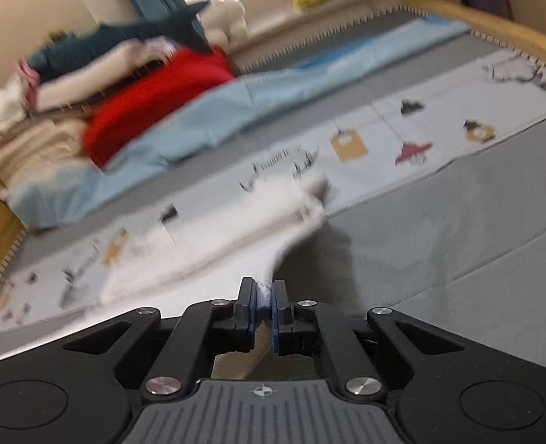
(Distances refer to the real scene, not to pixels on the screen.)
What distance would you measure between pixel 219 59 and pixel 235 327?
125.0cm

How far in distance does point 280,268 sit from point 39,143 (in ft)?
3.816

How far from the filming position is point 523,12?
33.58 inches

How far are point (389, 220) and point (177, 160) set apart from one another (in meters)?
0.730

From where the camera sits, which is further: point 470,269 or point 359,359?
point 470,269

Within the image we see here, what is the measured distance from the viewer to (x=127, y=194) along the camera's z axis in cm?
104.2

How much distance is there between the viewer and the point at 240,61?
1.405 m

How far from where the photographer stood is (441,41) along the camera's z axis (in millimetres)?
831

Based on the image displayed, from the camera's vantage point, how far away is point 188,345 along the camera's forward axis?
0.073 metres

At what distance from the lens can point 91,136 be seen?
1.054m

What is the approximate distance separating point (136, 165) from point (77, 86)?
41.3 centimetres

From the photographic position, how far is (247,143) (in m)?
0.893

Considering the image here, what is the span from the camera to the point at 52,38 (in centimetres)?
116.2

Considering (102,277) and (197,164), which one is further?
(197,164)

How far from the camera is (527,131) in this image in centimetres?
45.4

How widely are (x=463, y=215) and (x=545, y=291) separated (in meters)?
0.168

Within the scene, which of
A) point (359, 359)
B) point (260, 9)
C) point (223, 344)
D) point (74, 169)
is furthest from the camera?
point (260, 9)

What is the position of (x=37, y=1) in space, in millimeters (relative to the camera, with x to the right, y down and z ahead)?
(-1159, -1069, 1095)

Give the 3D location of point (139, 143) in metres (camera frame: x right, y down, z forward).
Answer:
(-0.447, -0.261, 1.054)

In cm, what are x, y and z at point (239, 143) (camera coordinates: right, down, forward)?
(-9.2, -21.8, 92.0)

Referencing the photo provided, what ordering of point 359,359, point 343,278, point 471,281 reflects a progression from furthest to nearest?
point 343,278 → point 471,281 → point 359,359

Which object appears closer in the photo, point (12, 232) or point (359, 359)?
point (359, 359)

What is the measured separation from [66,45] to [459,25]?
1451 millimetres
